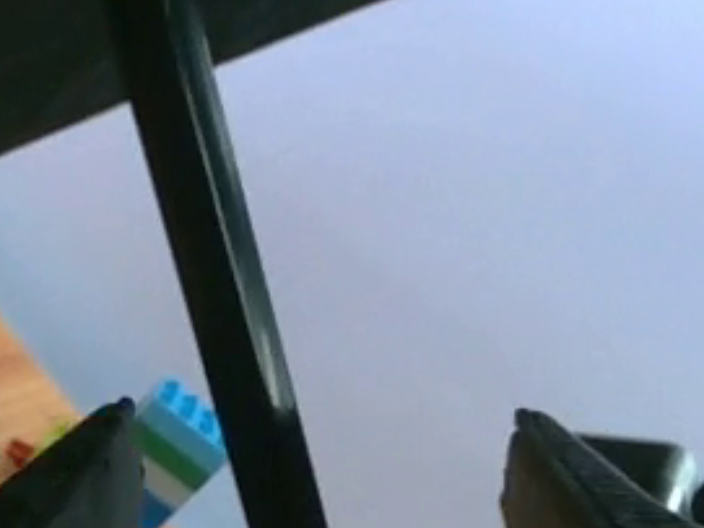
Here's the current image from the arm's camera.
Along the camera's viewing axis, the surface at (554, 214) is 79.1 cm out.
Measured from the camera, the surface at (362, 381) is 84.5 cm away.
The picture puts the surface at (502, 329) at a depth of 80.7 cm.
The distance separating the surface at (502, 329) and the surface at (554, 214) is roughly 8.9 cm.
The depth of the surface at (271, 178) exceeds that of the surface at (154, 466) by 13.9 cm.
